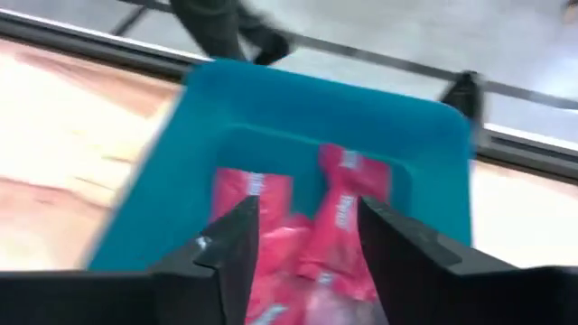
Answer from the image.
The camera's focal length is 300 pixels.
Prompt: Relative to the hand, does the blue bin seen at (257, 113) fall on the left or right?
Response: Left

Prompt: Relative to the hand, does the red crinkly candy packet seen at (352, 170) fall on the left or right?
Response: Right

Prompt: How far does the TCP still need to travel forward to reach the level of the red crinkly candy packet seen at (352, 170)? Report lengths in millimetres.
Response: 123 millimetres

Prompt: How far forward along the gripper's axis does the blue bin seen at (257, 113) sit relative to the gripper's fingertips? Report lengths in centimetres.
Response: 14.5 centimetres

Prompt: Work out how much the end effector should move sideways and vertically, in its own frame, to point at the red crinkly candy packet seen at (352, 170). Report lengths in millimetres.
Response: Right: 41 millimetres, then down: 34 millimetres

